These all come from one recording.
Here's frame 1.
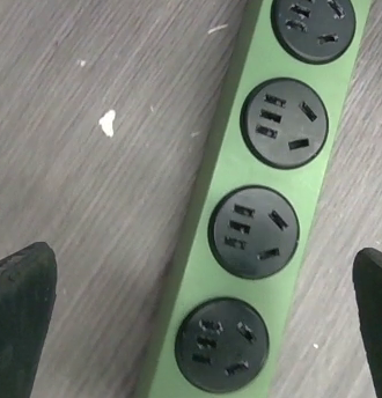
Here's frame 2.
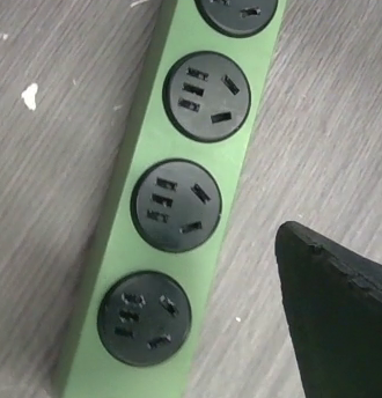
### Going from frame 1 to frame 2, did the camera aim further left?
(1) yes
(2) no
2

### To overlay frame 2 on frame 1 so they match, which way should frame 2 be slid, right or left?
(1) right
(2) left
1

